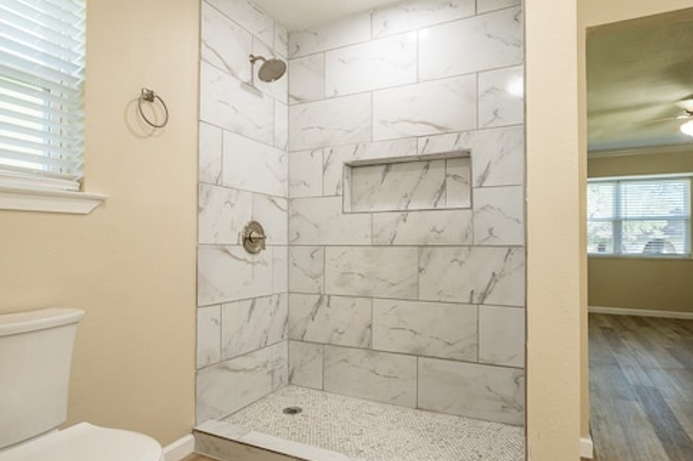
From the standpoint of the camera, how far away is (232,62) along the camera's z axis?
2.47m

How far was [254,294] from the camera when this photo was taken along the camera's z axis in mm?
2579

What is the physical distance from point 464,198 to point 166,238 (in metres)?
1.63

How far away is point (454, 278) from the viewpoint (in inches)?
96.2

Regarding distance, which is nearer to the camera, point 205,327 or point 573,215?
point 573,215

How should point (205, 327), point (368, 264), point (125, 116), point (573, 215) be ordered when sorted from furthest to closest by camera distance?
point (368, 264) → point (205, 327) → point (125, 116) → point (573, 215)

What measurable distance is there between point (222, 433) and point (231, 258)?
3.00ft

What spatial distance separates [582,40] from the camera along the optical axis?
83.0 inches

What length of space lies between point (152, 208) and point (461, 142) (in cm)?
167

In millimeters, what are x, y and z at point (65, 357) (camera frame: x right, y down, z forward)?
(-975, 440, 1456)

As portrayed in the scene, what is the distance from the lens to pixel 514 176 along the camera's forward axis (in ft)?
7.54

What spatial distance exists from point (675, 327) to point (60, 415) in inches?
256

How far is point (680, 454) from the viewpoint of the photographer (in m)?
2.13

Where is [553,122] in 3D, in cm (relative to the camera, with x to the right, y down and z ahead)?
(68, -36, 141)

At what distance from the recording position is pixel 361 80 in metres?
2.72

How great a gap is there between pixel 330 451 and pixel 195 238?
1.24m

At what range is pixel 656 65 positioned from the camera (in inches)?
136

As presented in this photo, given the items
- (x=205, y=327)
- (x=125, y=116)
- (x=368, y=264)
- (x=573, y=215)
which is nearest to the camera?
(x=573, y=215)

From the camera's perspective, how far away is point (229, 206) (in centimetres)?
242

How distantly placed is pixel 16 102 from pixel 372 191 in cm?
182

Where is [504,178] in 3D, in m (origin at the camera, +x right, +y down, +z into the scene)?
(0.86, -0.28, 2.32)

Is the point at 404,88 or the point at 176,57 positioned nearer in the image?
the point at 176,57

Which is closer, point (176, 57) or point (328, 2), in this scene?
point (176, 57)
